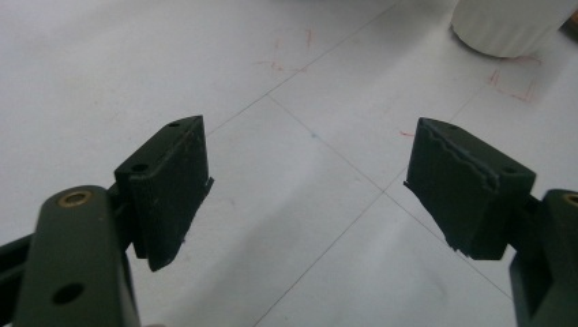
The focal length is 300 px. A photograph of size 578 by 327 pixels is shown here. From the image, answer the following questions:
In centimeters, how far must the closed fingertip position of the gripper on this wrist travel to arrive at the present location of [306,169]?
5.5

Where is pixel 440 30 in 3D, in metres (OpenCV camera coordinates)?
(0.113, -0.099, 0.219)

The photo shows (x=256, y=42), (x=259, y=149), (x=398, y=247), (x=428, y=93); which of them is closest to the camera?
(x=398, y=247)

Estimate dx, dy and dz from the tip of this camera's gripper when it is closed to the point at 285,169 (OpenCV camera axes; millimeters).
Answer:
(-7, 8, 54)

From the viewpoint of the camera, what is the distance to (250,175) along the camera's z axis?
0.524 ft

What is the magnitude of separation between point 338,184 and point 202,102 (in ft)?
0.319

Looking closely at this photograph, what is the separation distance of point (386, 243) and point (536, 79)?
0.159 meters

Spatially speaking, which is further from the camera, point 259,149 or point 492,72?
point 492,72

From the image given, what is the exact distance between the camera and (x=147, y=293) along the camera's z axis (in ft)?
0.426

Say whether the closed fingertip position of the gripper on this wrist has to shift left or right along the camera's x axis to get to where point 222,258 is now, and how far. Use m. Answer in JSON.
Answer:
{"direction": "left", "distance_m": 0.036}

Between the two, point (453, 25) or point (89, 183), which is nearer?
point (89, 183)

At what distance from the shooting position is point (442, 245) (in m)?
0.142

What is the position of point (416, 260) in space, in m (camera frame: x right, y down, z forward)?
(0.060, 0.046, 0.138)

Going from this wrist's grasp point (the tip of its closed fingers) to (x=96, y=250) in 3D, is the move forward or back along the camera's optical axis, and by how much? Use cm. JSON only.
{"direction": "back", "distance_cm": 5.1}

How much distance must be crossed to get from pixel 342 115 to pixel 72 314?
15.9 centimetres

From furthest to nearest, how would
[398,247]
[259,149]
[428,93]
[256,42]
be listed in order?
[256,42], [428,93], [259,149], [398,247]

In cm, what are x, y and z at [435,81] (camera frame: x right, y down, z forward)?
(9.7, -5.5, 19.5)

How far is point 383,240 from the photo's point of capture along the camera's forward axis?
0.468 ft

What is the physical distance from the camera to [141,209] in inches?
2.88

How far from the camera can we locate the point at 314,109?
0.598 feet

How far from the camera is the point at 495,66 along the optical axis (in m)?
0.202

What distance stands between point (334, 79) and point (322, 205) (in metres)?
0.089

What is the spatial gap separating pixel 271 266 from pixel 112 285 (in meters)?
0.093

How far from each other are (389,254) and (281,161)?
0.072 metres

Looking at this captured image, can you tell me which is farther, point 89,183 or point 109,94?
point 109,94

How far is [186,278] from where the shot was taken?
0.437 ft

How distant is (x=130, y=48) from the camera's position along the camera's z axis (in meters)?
0.207
